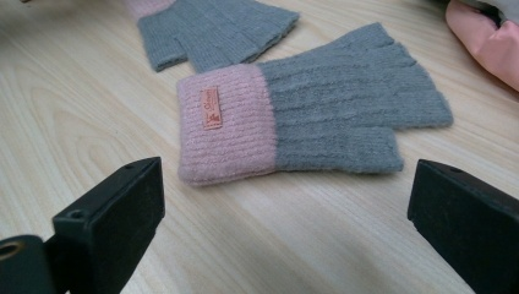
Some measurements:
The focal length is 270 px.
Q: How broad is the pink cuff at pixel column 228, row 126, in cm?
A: About 5.4cm, judging by the image.
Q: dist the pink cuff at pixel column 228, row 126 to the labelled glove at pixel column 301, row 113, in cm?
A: Straight line: 4.4cm.
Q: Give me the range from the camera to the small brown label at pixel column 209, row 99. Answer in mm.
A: Looks like 158mm.
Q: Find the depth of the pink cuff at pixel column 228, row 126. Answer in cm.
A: I'd say 15.0cm.
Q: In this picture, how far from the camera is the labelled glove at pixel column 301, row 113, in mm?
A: About 157mm from the camera.
